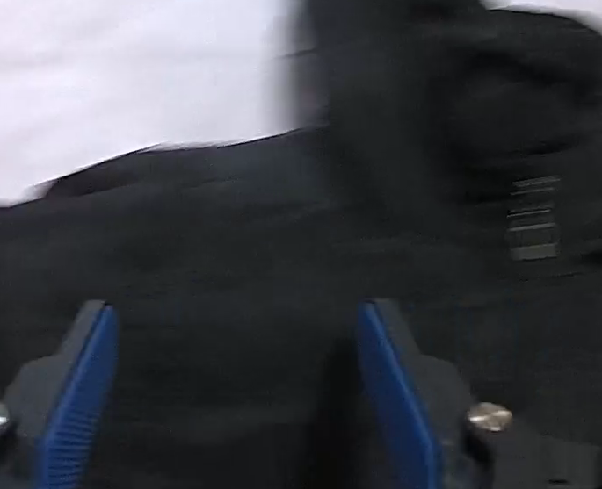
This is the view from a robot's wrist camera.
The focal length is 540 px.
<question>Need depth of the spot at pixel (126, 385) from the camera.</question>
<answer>About 13.9 centimeters.</answer>
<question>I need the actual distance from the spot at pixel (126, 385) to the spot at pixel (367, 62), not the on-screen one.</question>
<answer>About 19.2 centimeters.</answer>
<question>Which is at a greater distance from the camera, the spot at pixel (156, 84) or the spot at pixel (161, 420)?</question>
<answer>The spot at pixel (156, 84).</answer>
